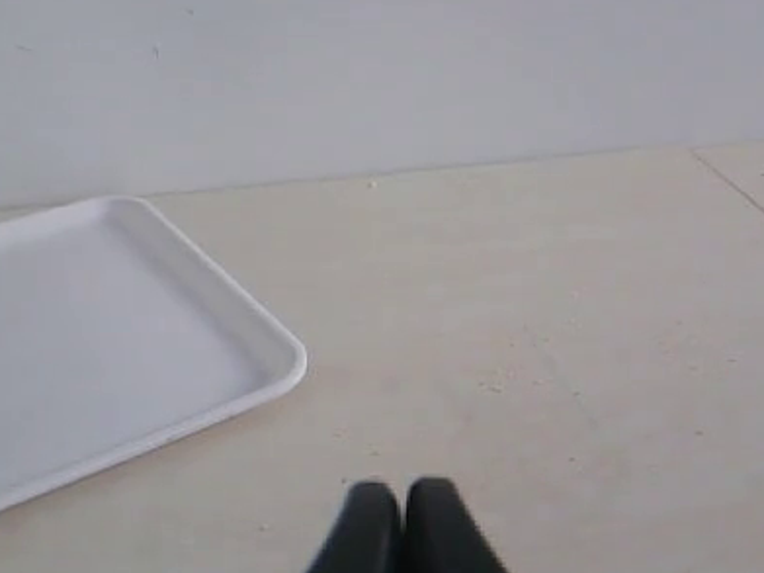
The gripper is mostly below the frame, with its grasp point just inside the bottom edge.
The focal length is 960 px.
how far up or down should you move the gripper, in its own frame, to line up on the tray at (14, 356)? 13.5 cm down
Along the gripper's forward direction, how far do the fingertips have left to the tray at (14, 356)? Around 35.9 cm
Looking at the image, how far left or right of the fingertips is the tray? 19.9 cm left
